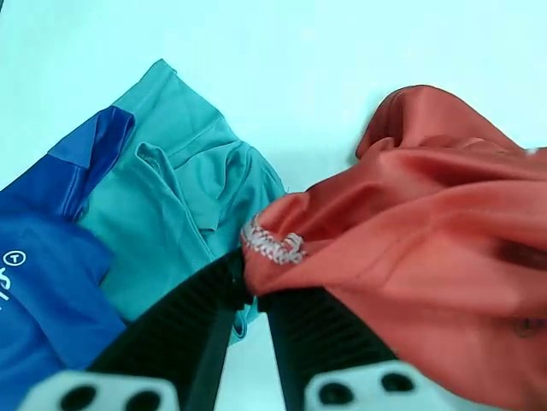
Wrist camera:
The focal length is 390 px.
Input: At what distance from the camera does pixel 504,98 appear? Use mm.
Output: 250 mm.
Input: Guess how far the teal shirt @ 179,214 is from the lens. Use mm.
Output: 245 mm.
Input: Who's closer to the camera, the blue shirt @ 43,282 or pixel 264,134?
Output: The blue shirt @ 43,282.
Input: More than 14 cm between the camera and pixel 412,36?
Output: Yes.
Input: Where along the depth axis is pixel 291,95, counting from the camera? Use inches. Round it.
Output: 11 in.
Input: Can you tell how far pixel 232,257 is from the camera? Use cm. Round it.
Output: 13 cm.
